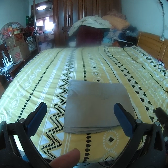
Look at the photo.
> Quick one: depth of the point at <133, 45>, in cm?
130.8 cm.
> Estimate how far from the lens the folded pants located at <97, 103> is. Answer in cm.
35.2 cm.
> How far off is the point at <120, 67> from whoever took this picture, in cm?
75.8 cm.
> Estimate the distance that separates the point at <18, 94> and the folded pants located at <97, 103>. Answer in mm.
491 mm.
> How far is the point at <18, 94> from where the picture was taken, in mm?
391 mm.
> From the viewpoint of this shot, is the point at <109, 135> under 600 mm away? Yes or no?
Yes.
